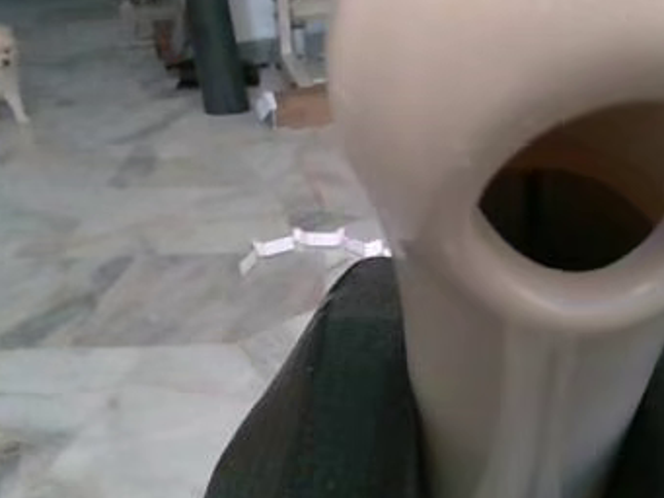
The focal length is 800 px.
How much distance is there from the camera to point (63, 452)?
119.0cm

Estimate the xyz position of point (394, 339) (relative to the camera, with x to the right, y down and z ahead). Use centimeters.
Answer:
(0.6, 0.8, 7.2)

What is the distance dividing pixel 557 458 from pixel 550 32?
3.5cm

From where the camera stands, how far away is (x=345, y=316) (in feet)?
0.25

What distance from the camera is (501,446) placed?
0.212ft

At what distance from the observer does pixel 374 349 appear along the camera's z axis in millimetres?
72

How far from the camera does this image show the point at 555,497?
0.07 metres

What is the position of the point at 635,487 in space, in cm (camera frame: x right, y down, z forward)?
(2.7, 2.1, 6.7)

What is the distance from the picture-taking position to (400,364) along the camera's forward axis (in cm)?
7.0

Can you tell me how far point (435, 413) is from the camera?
0.217ft

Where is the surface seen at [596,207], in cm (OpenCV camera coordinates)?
(2.1, -0.3, 6.1)

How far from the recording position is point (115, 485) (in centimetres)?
112.9

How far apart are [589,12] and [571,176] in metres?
0.01

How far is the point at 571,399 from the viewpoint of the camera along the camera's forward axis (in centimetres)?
6.0
